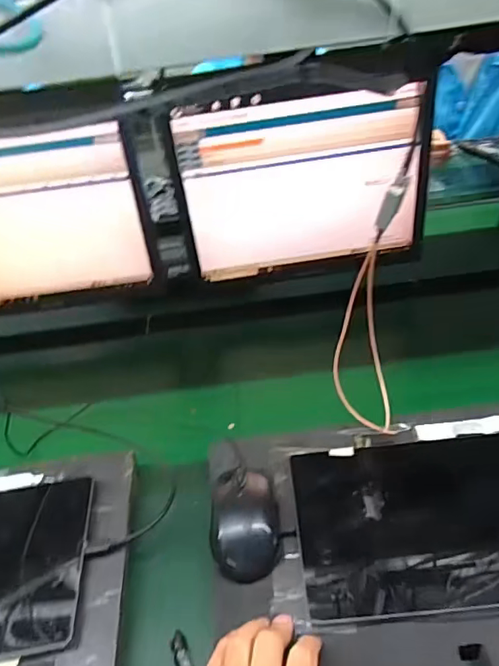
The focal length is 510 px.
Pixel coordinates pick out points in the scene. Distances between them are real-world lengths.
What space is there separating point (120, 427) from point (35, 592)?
0.239 metres

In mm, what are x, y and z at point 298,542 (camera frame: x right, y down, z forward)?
(44, 187, 458)

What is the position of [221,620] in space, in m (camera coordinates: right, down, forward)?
(-0.024, 0.241, 0.430)

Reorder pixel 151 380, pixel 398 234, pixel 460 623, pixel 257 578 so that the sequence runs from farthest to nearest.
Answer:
pixel 151 380 > pixel 398 234 > pixel 257 578 > pixel 460 623

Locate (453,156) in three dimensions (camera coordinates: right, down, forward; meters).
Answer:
(0.456, -0.396, 1.148)

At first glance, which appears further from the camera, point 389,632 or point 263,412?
point 263,412

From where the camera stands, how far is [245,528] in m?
0.459

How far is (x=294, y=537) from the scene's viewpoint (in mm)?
463

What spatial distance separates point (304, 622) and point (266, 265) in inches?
20.57

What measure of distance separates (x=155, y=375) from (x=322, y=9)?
0.630 metres

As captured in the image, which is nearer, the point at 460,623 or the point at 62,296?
the point at 460,623

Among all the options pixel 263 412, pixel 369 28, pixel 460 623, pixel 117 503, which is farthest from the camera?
pixel 263 412

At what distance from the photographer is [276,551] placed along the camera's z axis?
45.6cm

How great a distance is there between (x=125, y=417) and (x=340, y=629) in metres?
0.374

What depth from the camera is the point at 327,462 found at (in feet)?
1.707

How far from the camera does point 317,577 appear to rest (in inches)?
17.06

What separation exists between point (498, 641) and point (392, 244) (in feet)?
1.773

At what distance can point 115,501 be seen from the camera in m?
0.529

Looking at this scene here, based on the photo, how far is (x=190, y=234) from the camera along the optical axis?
2.503 ft

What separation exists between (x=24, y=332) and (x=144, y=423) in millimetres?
292

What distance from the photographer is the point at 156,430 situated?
65.7 cm

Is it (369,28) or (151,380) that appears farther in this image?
(151,380)

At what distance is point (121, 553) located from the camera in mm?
476
